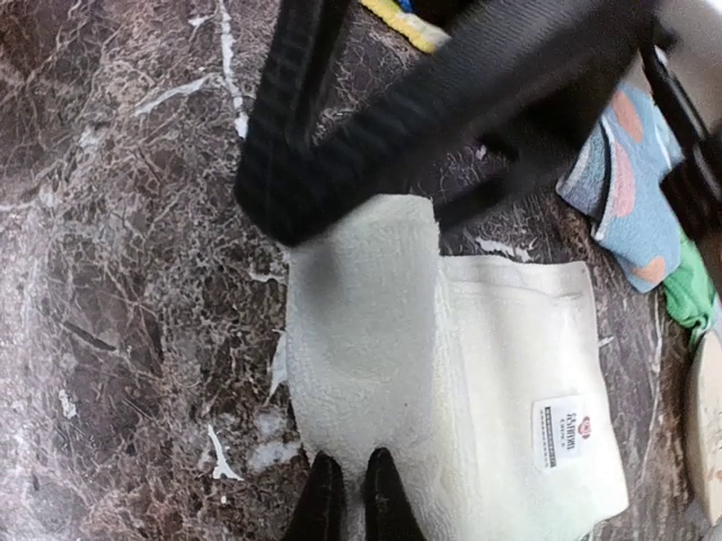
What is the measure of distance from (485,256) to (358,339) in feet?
0.326

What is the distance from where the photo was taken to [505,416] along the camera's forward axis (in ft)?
0.439

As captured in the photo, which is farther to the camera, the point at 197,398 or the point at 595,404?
the point at 595,404

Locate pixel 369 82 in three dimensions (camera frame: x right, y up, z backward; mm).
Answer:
(9, 94, -177)

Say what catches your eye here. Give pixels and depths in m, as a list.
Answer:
- white towel (496, 361): 0.142 m

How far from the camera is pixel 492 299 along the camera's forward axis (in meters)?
0.155

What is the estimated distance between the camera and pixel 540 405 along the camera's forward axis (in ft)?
0.468

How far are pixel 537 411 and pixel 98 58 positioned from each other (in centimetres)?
23.0

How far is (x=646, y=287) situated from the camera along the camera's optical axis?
0.778 feet

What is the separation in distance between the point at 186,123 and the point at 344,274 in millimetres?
85

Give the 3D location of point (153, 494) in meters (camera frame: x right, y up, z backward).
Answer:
(-0.053, -0.060, -0.083)

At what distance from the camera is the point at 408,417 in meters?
0.089

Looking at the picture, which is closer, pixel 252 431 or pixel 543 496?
pixel 252 431

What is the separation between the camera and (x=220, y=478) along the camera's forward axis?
93mm

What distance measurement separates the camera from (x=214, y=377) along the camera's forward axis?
0.337 ft

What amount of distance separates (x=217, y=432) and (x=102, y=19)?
0.174m

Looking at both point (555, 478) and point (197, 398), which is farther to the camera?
point (555, 478)

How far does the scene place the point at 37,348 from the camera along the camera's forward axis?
3.19 inches
